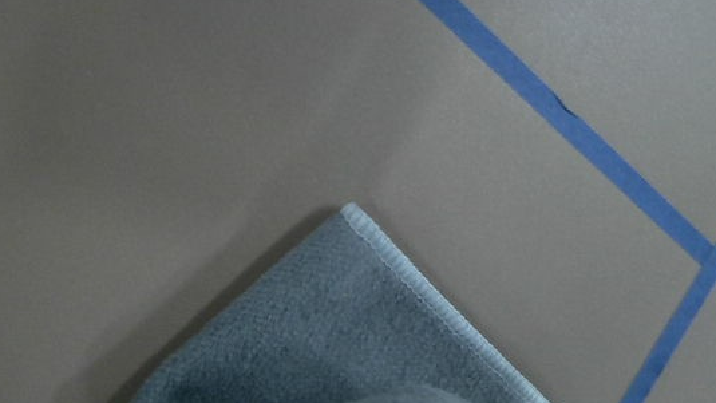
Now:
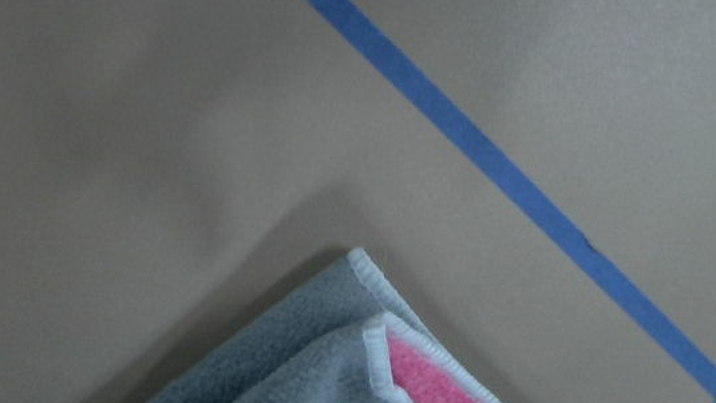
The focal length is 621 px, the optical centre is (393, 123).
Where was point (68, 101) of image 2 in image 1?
[88, 71]
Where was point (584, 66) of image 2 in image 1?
[566, 25]
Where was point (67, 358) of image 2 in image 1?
[94, 327]
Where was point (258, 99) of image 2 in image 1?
[269, 65]
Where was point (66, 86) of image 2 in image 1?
[85, 57]
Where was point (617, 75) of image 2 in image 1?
[597, 33]
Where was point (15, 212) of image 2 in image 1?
[38, 182]
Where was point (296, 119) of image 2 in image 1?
[305, 83]
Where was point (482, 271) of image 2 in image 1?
[489, 223]
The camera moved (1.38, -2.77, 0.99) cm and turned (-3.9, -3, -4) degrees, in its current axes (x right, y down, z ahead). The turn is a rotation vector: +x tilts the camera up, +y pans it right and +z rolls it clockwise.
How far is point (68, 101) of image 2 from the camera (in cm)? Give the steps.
Same point in image 1: (88, 71)
Lens distortion: small
With the camera's turn undone = (88, 71) rotated by (3.9, 3, 4) degrees = (131, 10)
Parallax in y = 10 - 101 = -91 px
Pixels from centre = 10 - 123 = -113 px
Depth = (focal length × move down - pixels from centre × move ahead) / parallax = (621 × (-2.77) - (-113) × 0.99) / (-91) = (-1720.17 - (-111.87)) / (-91) = -1608.3 / (-91) = 17.7 cm
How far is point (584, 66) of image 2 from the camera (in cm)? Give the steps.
Same point in image 1: (566, 25)
Lens distortion: small
With the camera's turn undone = (566, 25) rotated by (3.9, 3, 4) degrees = (612, -7)
Parallax in y = -7 - 66 = -73 px
Pixels from centre = -7 - 123 = -130 px
Depth = (focal length × move down - pixels from centre × move ahead) / parallax = (621 × (-2.77) - (-130) × 0.99) / (-73) = (-1720.17 - (-128.7)) / (-73) = -1591.47 / (-73) = 21.8 cm
